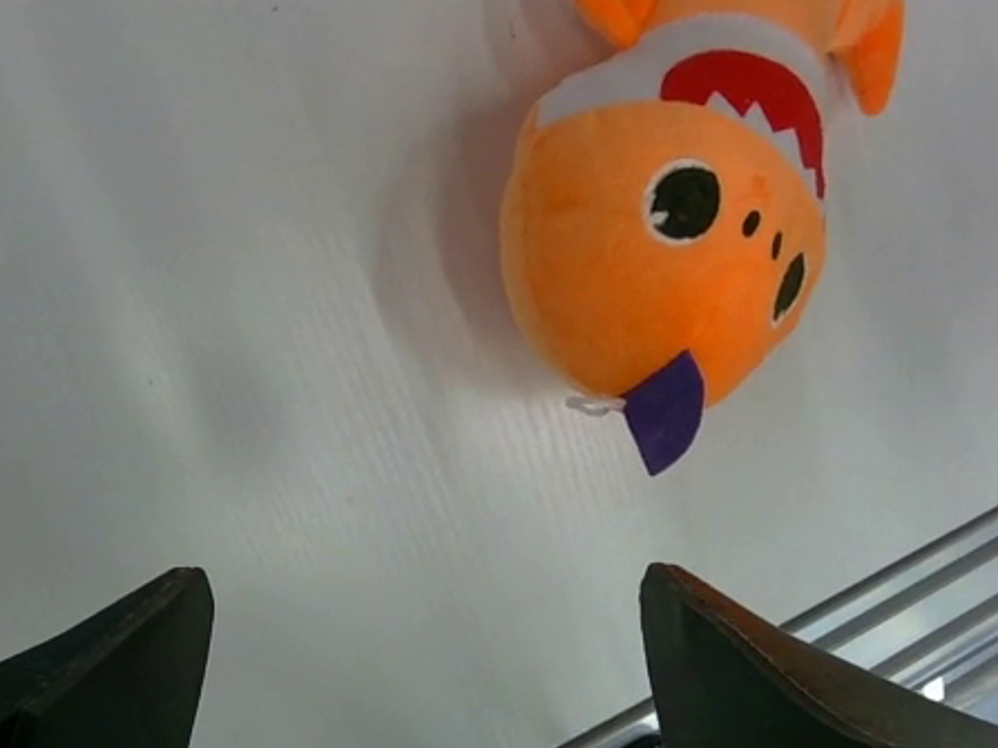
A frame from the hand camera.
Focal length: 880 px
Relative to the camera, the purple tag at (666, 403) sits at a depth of 26.2 centimeters.
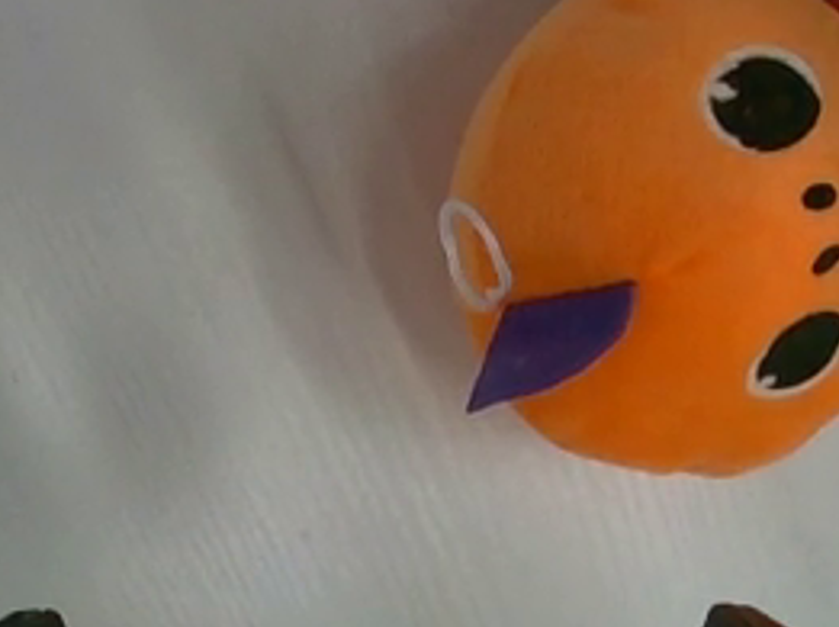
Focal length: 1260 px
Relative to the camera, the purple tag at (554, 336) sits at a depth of 24.6 centimeters.
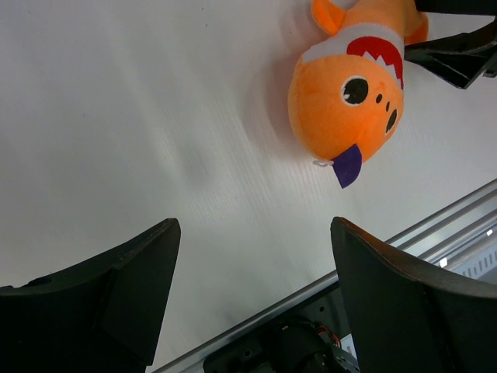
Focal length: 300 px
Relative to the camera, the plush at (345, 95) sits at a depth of 23.8 centimeters.
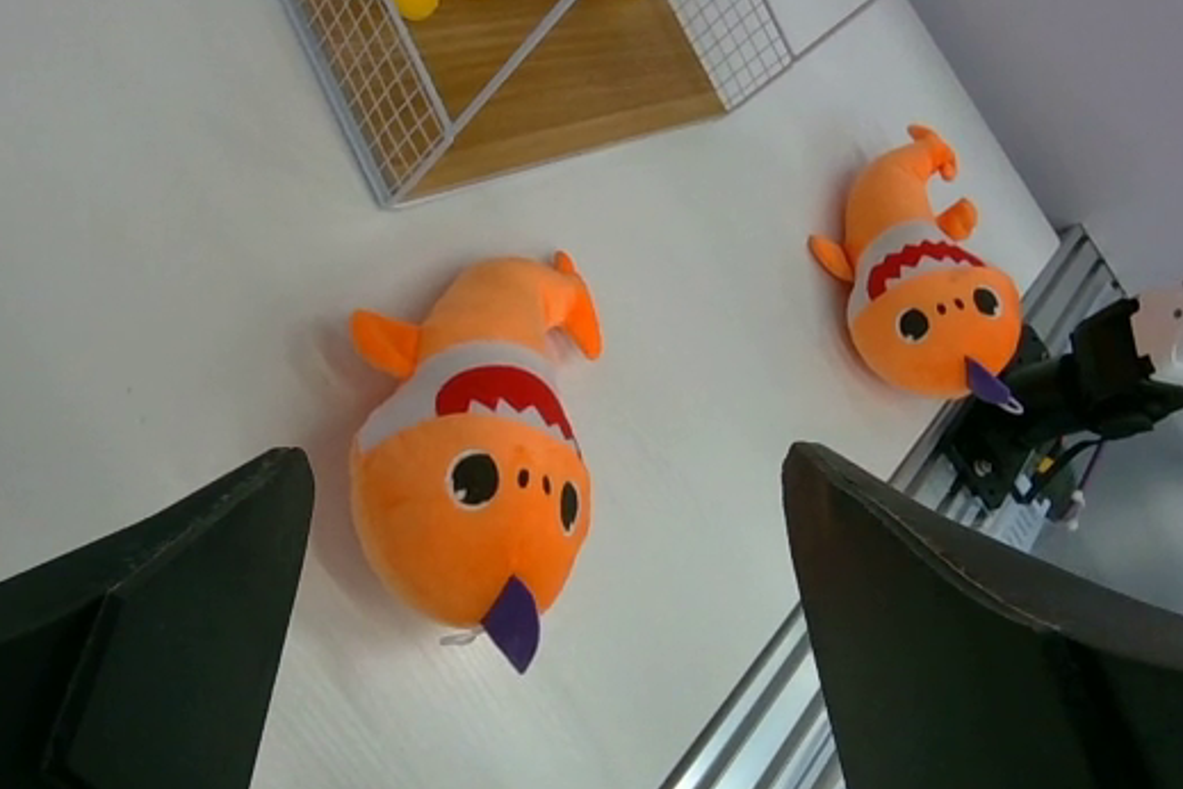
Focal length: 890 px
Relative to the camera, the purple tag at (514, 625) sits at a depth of 36.0 centimeters.
